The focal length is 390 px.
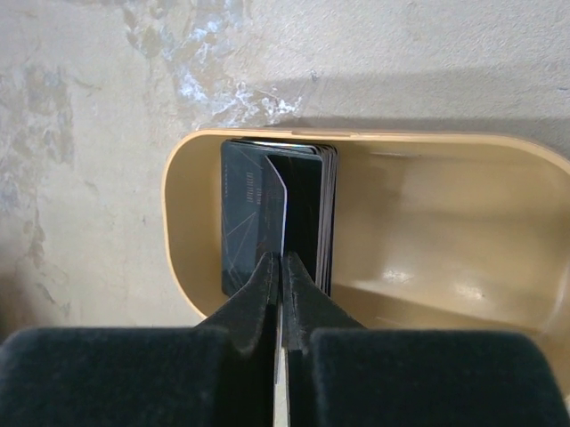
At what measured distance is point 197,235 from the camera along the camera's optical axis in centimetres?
21.9

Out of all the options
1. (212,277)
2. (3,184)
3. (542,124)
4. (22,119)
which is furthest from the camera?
(3,184)

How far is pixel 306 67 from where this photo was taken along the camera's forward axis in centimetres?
19.1

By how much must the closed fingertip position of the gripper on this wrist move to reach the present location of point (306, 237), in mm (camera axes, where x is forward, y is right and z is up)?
(25, 11, 7)

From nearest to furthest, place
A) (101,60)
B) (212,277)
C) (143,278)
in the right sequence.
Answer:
(212,277), (101,60), (143,278)

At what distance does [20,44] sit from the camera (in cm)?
33.4

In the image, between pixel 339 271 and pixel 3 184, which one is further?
pixel 3 184

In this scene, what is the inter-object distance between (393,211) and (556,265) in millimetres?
66

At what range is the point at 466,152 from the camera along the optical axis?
155mm

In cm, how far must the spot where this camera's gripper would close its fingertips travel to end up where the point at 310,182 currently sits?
3.8

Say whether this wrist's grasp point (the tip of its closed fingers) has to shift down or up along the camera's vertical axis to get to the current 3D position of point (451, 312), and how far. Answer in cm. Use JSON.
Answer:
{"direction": "down", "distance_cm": 2.7}

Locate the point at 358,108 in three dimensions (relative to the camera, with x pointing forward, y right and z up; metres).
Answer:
(0.181, 0.034, 0.049)

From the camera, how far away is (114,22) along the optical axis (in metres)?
0.262

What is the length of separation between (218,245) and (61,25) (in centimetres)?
22.2

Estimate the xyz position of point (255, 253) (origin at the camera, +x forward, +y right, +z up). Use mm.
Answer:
(192, -15, -20)

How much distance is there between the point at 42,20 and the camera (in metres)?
0.309

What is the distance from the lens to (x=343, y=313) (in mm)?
87

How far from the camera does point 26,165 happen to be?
1.237 feet

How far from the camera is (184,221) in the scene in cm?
21.2

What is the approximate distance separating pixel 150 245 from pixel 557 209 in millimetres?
253

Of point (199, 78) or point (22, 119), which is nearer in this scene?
point (199, 78)

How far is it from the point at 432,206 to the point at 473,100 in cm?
4.6

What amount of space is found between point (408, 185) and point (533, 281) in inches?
2.46

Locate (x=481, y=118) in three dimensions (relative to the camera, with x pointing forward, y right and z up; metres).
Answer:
(0.154, 0.078, 0.038)

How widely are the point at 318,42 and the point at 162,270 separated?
0.645 ft

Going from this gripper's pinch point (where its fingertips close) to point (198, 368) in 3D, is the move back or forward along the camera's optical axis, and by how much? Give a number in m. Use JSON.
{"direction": "back", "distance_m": 0.117}

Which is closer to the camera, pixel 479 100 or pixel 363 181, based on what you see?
pixel 479 100
